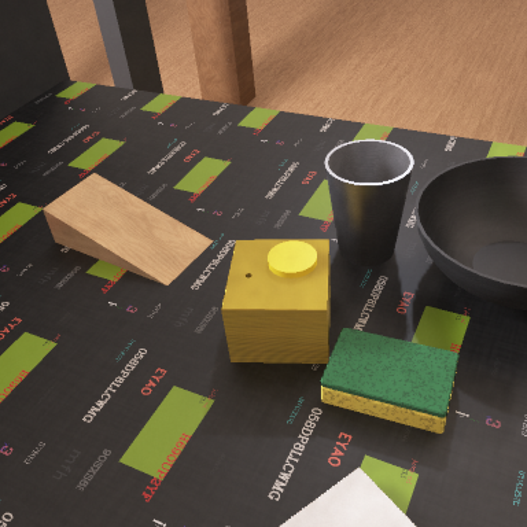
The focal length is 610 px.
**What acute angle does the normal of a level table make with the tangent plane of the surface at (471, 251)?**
~80 deg

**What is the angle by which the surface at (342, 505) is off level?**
~0 deg

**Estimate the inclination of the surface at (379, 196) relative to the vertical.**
~7 deg

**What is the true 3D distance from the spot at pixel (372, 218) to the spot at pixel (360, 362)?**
~14 cm

